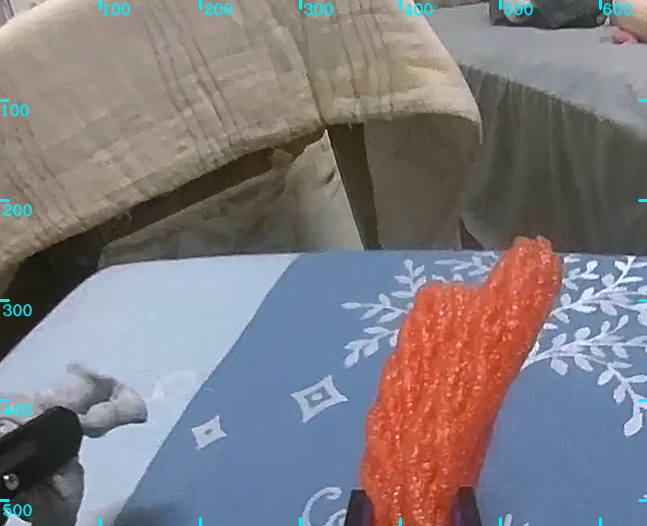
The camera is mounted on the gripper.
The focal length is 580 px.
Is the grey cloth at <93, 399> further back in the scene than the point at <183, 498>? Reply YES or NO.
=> NO
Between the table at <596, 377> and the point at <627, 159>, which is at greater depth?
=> Farther: the point at <627, 159>
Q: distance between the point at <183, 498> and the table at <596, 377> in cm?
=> My estimate is 21.5 cm.
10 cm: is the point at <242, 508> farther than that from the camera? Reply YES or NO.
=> YES
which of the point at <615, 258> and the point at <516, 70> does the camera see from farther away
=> The point at <516, 70> is the farther one.
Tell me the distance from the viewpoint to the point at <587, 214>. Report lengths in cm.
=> It's 89.9 cm away.
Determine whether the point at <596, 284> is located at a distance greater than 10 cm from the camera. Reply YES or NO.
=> YES
